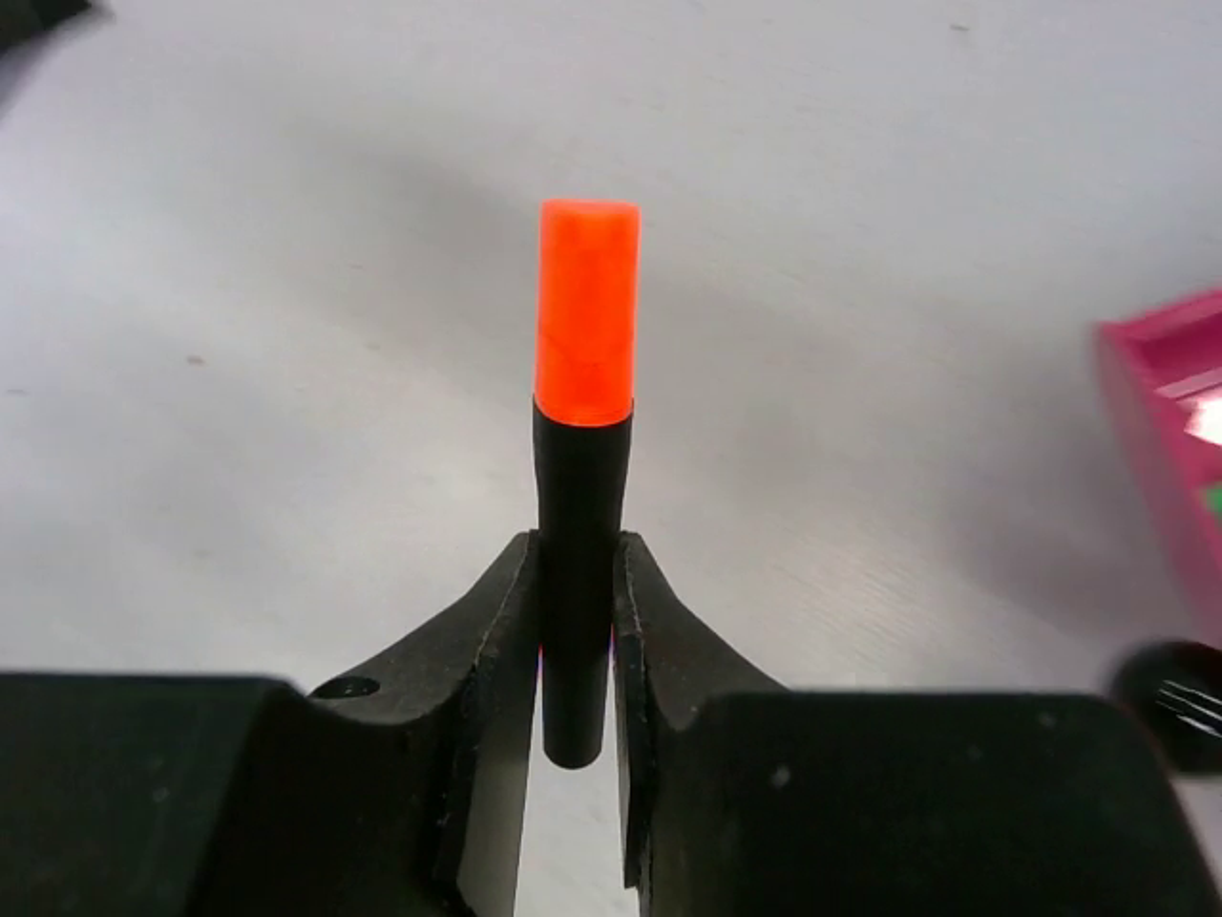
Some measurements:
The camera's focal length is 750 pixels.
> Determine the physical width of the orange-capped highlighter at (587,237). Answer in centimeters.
1.4
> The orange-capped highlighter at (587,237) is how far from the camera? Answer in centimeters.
10.6
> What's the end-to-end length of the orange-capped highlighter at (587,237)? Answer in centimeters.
3.2
